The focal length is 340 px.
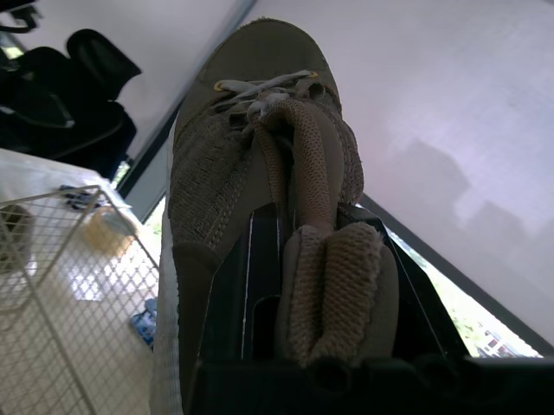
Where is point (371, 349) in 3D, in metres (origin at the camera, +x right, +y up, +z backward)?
(0.017, -0.024, -0.057)

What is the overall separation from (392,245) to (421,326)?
0.018 meters

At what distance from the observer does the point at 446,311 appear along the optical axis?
6.2 cm

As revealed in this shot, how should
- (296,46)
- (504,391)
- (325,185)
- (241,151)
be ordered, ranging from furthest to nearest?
1. (296,46)
2. (241,151)
3. (325,185)
4. (504,391)

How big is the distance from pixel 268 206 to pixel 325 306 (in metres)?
0.035

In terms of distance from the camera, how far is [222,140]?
0.120 m

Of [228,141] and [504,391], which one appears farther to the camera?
[228,141]

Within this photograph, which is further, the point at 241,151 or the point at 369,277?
the point at 241,151

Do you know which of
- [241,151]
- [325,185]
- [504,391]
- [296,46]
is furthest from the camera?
[296,46]

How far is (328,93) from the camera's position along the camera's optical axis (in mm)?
135

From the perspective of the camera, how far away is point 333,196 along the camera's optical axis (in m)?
0.082

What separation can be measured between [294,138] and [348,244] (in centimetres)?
3.9

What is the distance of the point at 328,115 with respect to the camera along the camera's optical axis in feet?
0.323

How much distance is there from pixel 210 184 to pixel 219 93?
5.7 cm

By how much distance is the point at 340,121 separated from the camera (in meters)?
0.106

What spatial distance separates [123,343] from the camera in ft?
1.612

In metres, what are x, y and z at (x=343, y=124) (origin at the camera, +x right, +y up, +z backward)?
(0.022, 0.026, -0.107)

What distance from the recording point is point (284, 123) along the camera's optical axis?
0.098m

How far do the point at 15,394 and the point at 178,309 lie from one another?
1.278 ft

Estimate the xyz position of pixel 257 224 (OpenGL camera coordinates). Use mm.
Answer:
(-4, -4, -81)

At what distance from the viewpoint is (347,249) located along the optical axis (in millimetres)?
62
